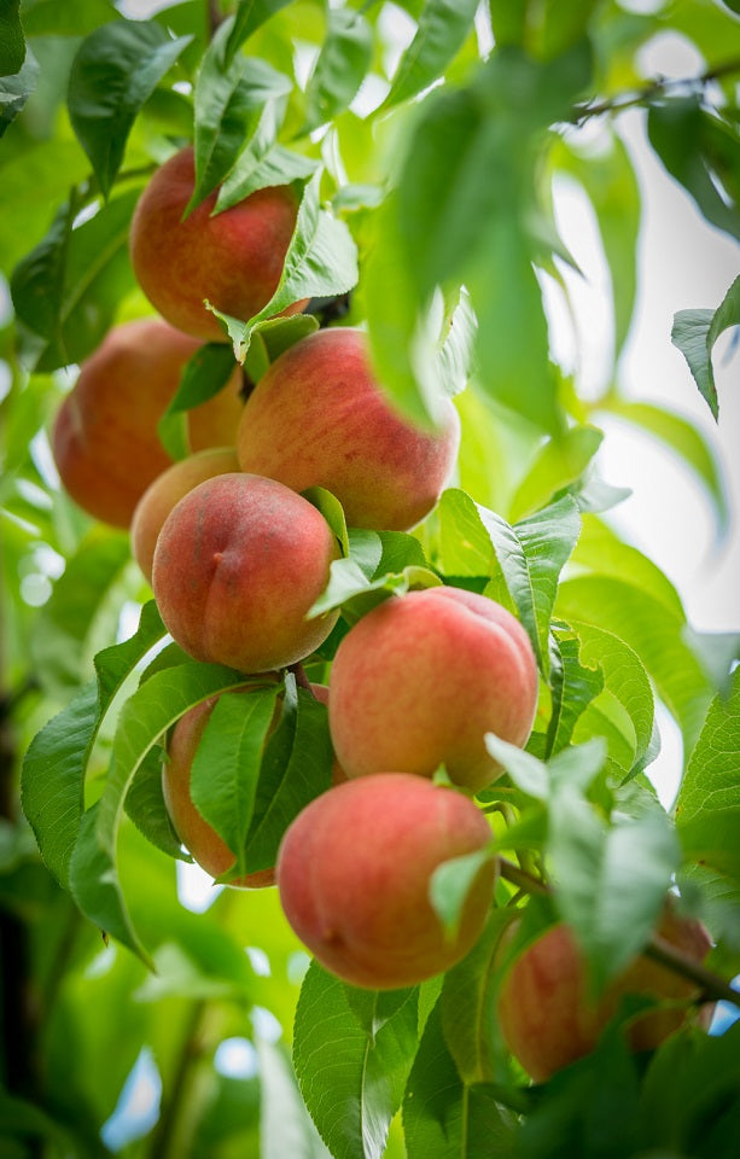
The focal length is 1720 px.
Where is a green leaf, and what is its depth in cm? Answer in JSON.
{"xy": [118, 782], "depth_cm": 53.9}
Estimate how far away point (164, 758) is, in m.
0.587
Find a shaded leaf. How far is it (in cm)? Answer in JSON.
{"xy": [116, 87], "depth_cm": 65.1}
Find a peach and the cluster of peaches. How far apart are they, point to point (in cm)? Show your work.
Peach: pixel (345, 435), depth ≈ 59.3 cm
Cluster of peaches: pixel (271, 584), depth ≈ 55.0 cm
Gap in the image plane ≈ 5.7 cm
Depth gap = 59.3 - 55.0 = 4.3 cm
Total distance = √(gap in the image plane² + depth gap²) = √(5.7² + 4.3²) = 7.1 cm
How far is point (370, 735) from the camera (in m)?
0.518
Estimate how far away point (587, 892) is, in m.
0.442
